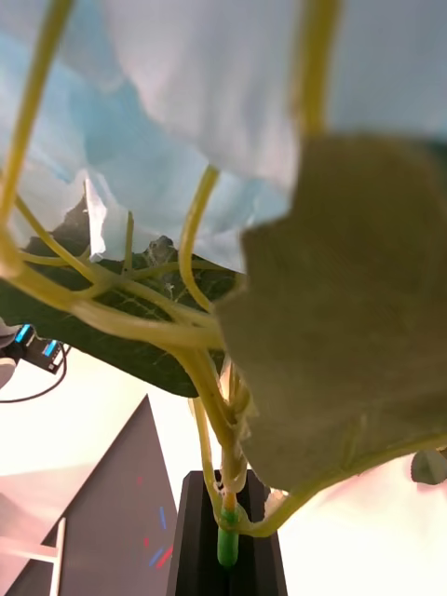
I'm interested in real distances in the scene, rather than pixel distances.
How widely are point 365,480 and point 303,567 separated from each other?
122 millimetres

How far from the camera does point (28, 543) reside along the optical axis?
2.661 m

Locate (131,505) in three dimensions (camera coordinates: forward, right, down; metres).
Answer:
(2.153, -0.516, 1.222)

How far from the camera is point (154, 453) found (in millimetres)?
2250

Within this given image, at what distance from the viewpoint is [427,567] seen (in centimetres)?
32.2

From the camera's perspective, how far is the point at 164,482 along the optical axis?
2014mm

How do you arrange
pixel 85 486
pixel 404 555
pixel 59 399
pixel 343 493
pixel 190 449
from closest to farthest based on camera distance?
pixel 404 555
pixel 343 493
pixel 190 449
pixel 59 399
pixel 85 486

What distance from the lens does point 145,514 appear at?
6.552ft

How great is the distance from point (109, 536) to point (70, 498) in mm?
721

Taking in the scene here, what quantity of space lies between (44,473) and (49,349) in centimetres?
131.3

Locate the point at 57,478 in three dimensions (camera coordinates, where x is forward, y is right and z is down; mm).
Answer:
(2615, -1164, 1291)

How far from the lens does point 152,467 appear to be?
218.3cm

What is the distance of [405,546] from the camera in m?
0.343

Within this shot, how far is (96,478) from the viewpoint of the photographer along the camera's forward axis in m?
2.723

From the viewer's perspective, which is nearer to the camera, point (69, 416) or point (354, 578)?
point (354, 578)

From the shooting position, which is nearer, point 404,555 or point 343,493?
point 404,555

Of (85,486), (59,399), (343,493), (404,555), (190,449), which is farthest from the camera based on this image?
(85,486)

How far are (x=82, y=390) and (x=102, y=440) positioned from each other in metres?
0.487

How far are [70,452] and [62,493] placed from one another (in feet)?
1.202

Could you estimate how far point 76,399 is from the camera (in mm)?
2456

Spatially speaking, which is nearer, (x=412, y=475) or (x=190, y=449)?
(x=412, y=475)

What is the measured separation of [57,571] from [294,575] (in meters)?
2.719

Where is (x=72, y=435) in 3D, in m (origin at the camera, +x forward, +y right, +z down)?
(2.542, -1.024, 0.952)
